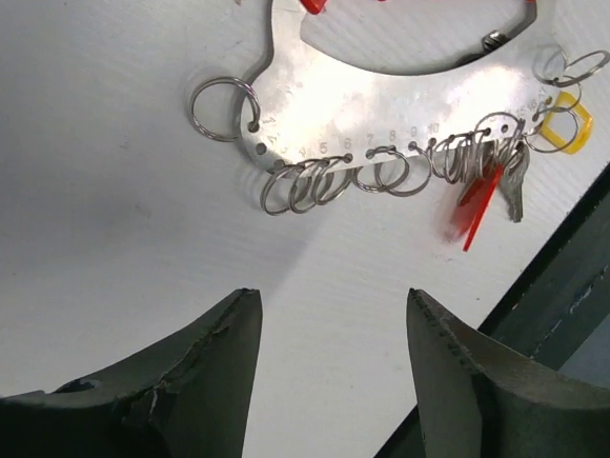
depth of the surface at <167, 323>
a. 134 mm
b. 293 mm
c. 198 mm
c
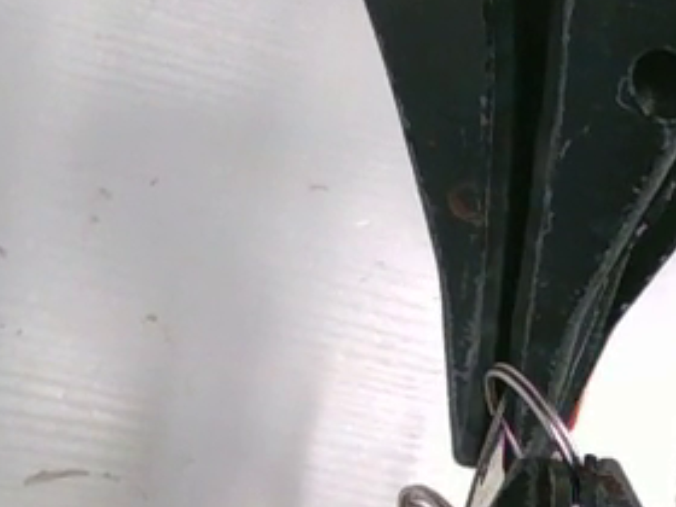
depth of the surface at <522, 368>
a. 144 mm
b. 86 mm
a
